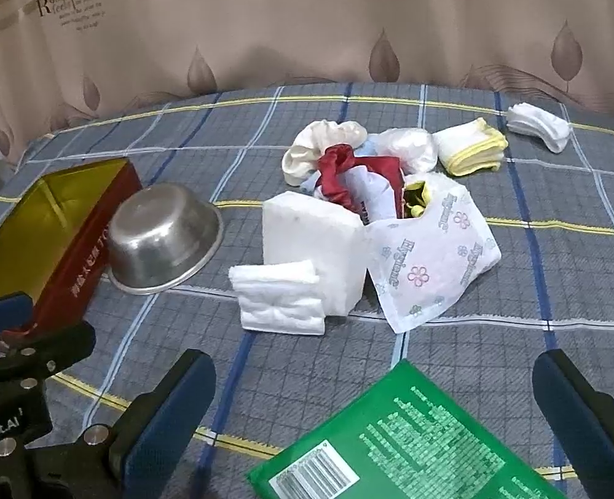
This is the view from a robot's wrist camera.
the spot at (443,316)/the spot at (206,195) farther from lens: spot at (206,195)
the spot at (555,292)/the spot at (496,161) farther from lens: spot at (496,161)
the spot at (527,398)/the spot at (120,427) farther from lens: spot at (527,398)
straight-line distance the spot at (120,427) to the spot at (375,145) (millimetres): 338
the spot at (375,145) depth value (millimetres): 359
